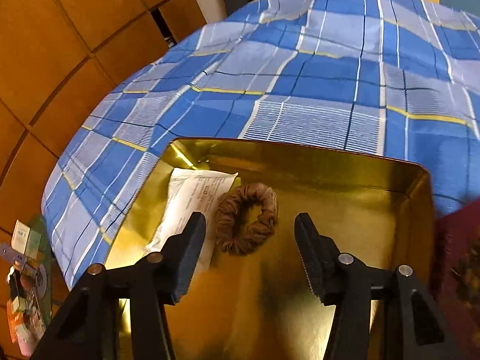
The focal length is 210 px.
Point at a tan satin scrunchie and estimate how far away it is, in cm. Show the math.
Location: (244, 197)
Edge pixels: (216, 218), (276, 218)
Size in the image = 276 - 216 = 60 px
Actual size ~ 5.6 cm
Depth = focal length * actual size / size in the image = 210 * 5.6 / 60 = 19.6 cm
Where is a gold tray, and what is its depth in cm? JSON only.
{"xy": [251, 311], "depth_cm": 15.6}
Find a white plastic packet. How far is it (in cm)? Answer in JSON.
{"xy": [194, 190], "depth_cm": 21.8}
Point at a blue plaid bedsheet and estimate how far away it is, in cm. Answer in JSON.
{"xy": [420, 81], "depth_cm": 22.6}
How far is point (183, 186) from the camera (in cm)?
22.4
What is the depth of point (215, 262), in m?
0.193
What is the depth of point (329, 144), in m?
0.232
